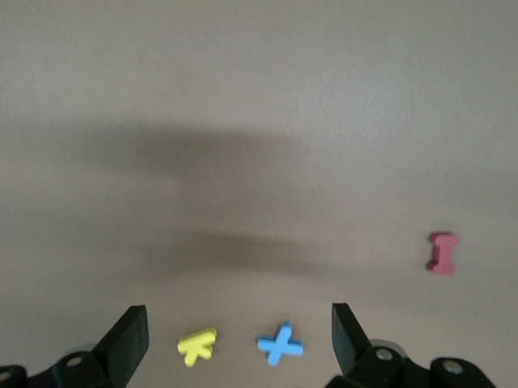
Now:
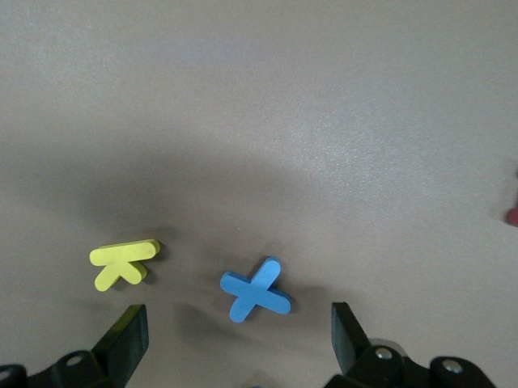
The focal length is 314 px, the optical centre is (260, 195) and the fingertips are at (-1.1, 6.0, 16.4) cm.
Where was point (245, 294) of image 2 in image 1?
[274, 349]
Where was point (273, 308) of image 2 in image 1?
[293, 353]
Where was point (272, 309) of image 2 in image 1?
[292, 354]
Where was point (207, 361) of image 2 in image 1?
out of view
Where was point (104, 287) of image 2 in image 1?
[191, 364]
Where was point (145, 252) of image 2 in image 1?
[209, 339]
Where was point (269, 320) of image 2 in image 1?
[292, 360]
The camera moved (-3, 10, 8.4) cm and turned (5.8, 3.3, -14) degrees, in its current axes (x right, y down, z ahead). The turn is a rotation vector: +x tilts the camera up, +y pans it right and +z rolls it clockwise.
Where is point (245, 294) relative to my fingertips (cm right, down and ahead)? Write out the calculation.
Same point in image 1: (274, 349)
Lens distortion: small
Without the rotation = (274, 349) rotated by (-5.8, -3.3, 14) degrees = (212, 387)
Shift in y = 387 - 294 = 93 px
Pixels from centre = 387 - 195 = 192 px
Depth = (focal length * move down - pixels from centre * move ahead) / shift = (314 * 10 - 192 * 8.4) / 93 = (3140 - 1612.8) / 93 = 1527.2 / 93 = 16.4 cm
Right of the camera = (x - centre x) * depth / focal length = (245 - 260) * 16.4 / 314 = -0.8 cm
Down from the camera = (y - centre y) * depth / focal length = (294 - 195) * 16.4 / 314 = 5.2 cm
From the fingertips = (right, down, depth) - fingertips = (-0.8, 5.2, 16.4) - (-1.1, 6.0, 16.4) = (0.3, -0.8, 0.0) cm
Between the fingers? yes
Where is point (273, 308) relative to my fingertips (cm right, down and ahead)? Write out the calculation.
Same point in image 1: (293, 353)
Lens distortion: small
Without the rotation = (293, 353) rotated by (-5.8, -3.3, 14) degrees = (231, 396)
Shift in y = 396 - 308 = 88 px
Pixels from centre = 396 - 195 = 201 px
Depth = (focal length * move down - pixels from centre * move ahead) / shift = (314 * 10 - 201 * 8.4) / 88 = (3140 - 1688.4) / 88 = 1451.6 / 88 = 16.5 cm
Right of the camera = (x - centre x) * depth / focal length = (273 - 260) * 16.5 / 314 = 0.7 cm
Down from the camera = (y - centre y) * depth / focal length = (308 - 195) * 16.5 / 314 = 5.9 cm
From the fingertips = (right, down, depth) - fingertips = (0.7, 5.9, 16.5) - (-1.1, 6.0, 16.4) = (1.8, -0.1, 0.1) cm
Between the fingers? yes
